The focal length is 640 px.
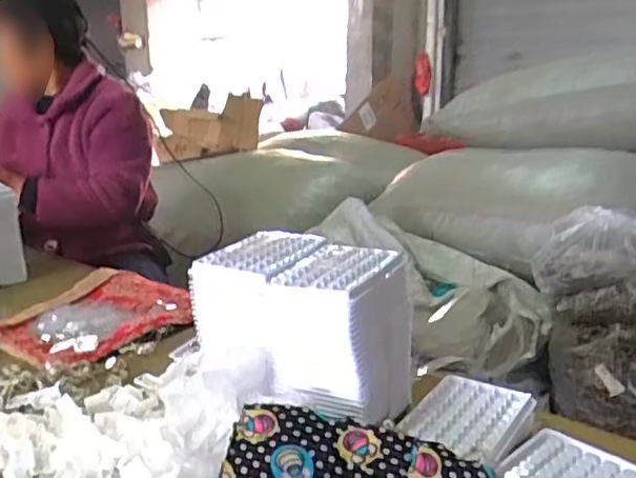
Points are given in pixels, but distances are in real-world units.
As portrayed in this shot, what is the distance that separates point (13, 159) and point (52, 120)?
0.497ft

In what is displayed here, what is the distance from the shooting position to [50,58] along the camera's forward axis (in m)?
1.52

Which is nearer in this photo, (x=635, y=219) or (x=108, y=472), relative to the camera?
(x=108, y=472)

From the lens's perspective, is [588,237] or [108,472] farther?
[588,237]

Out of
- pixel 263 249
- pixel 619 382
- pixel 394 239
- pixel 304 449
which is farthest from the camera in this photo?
pixel 394 239

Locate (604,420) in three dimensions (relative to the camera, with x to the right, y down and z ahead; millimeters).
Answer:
(682, 431, 1514)

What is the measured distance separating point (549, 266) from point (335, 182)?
1061mm

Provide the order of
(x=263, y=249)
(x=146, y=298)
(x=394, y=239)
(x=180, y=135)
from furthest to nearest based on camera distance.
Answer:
1. (x=180, y=135)
2. (x=394, y=239)
3. (x=146, y=298)
4. (x=263, y=249)

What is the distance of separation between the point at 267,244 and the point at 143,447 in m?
0.23

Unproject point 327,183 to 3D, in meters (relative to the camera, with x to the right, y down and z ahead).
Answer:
(0.038, -0.219, 2.531)

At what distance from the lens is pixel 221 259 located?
0.62 meters

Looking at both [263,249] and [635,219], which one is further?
[635,219]

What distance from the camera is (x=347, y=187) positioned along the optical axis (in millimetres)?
2560

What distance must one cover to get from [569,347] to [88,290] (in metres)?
1.19

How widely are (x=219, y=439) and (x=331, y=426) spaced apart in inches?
3.61

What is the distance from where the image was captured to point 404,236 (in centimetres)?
216.5

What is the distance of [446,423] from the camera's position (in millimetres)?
575

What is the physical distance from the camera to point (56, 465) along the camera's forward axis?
54.5cm

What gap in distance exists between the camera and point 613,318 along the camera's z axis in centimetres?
159.7

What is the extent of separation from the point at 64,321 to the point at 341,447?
0.51 meters

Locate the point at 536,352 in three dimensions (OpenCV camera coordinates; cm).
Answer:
(60.6, 31.3, 176.6)

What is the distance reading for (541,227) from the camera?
82.00 inches

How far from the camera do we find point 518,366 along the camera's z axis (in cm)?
173.8
